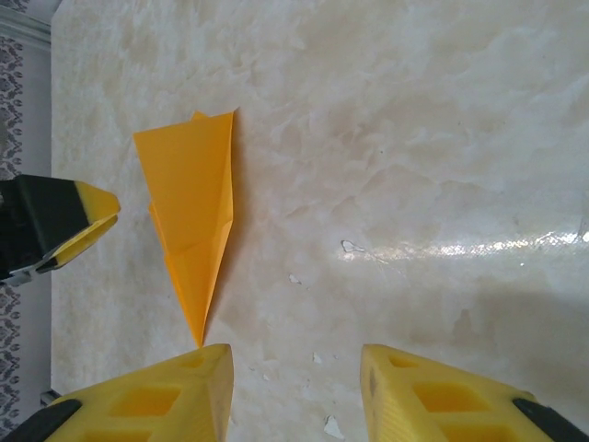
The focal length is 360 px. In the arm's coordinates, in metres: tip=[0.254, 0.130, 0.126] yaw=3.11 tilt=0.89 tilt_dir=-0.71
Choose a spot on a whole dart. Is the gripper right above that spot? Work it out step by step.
Whole dart: at (190, 217)
Spot straight below the gripper: (459, 307)
Error right in the image ≈ -0.200 m
Error up in the image ≈ 0.054 m
Image right, in the arm's axes = (cos(yaw), sin(yaw)) = (cos(3.11), sin(3.11)) = (-1.000, 0.032)
Image up, in the arm's axes = (-sin(yaw), cos(yaw)) = (-0.032, -1.000)
Move = error right * image right + error up * image up = -0.200 * (-1.000, 0.032) + 0.054 * (-0.032, -1.000) = (0.198, -0.060) m
Goal = tip + move = (0.254, 0.130) + (0.198, -0.060) = (0.452, 0.070) m
Distance to move = sqrt(0.198^2 + (-0.060)^2) = 0.207 m
Lined up (within 0.02 m)? 0.207 >= 0.02, so no
